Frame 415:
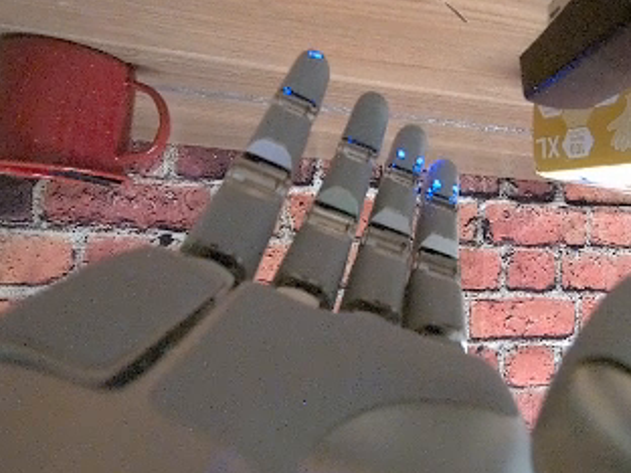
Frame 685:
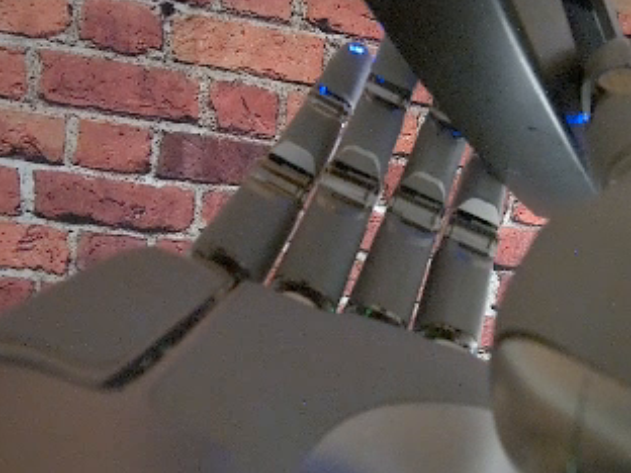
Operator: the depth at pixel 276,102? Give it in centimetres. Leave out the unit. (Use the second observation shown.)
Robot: 61.2
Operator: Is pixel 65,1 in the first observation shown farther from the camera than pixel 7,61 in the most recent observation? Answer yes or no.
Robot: no
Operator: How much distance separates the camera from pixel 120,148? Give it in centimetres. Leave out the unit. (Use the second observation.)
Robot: 64.0
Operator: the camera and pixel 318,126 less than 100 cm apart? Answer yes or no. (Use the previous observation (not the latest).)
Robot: yes
